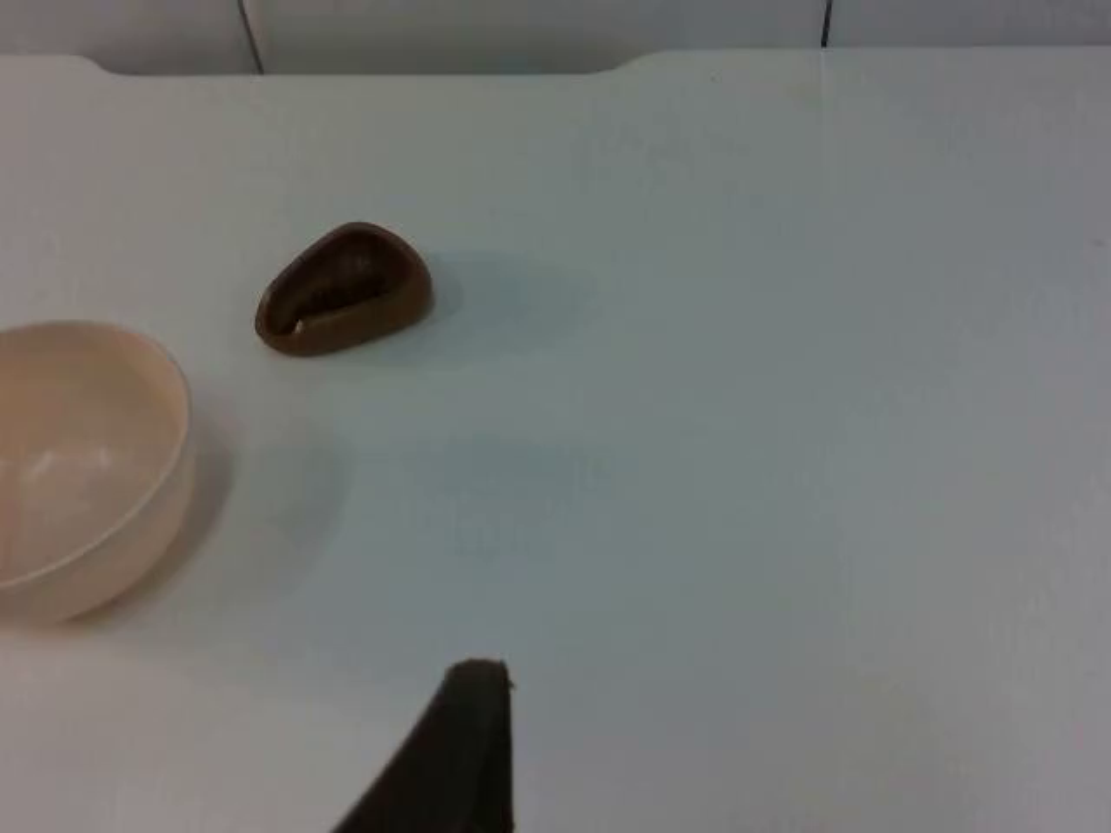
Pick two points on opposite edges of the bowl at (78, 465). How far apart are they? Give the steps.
Real size: about 13.0 cm
Edges: (98, 323), (98, 608)
Apparent size = 608 - 323 = 285 px
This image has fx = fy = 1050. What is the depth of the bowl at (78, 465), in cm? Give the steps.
Depth = focal length * real size / apparent size = 1050 * 13.0 / 285 = 47.9 cm
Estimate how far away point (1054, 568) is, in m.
0.449
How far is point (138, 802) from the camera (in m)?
0.404
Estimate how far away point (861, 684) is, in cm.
41.9
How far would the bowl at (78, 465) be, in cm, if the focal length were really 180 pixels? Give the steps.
Depth = focal length * real size / apparent size = 180 * 13.0 / 285 = 8.2 cm
